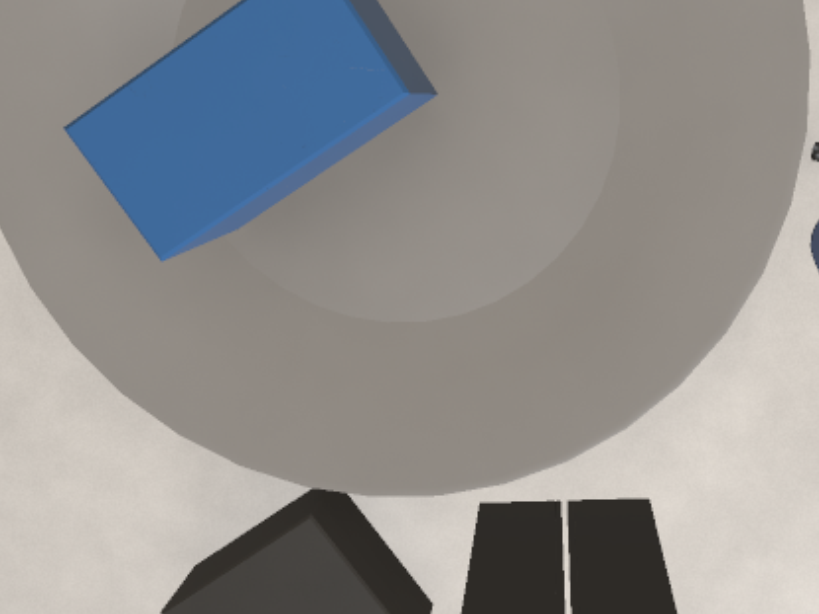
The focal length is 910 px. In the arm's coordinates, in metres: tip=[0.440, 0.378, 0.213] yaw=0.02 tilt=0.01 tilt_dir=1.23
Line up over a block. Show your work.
Block: at (251, 105)
Going straight down, the gripper lands at: (553, 284)
Offset right in the image ~ -0.070 m
Offset up in the image ~ 0.058 m
Image right, in the arm's axes = (cos(yaw), sin(yaw)) = (cos(0.02), sin(0.02)) = (1.000, 0.020)
Image up, in the arm's axes = (-sin(yaw), cos(yaw)) = (-0.020, 1.000)
Move = offset right * image right + offset up * image up = -0.070 * (1.000, 0.020) + 0.058 * (-0.020, 1.000) = (-0.071, 0.057) m
Target = tip + move = (0.440, 0.378) + (-0.071, 0.057) = (0.369, 0.435) m
Distance to move = sqrt((-0.071)**2 + 0.057**2) = 0.091 m
Lined up to begin with (within 0.02 m)? 0.091 >= 0.02, so no
